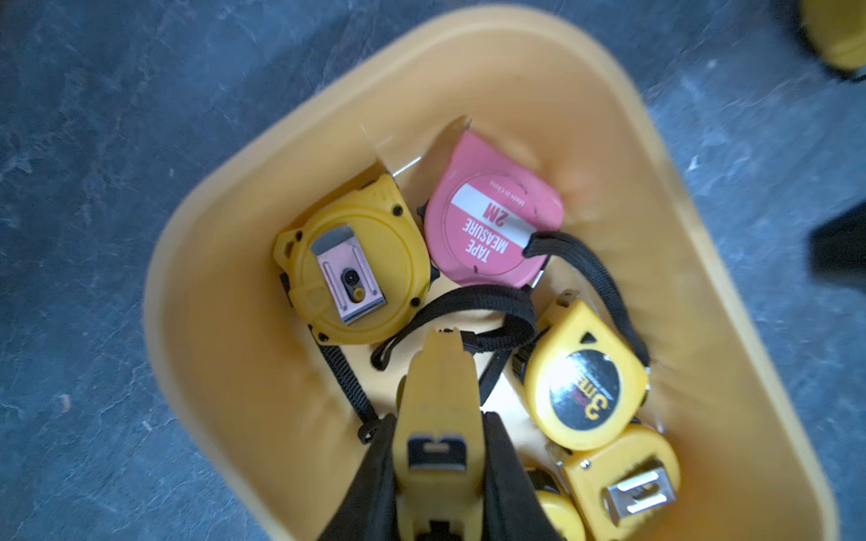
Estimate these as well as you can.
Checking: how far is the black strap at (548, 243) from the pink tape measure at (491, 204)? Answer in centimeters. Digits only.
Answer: 3.0
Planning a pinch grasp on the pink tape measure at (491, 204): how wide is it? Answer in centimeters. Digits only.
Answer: 4.6
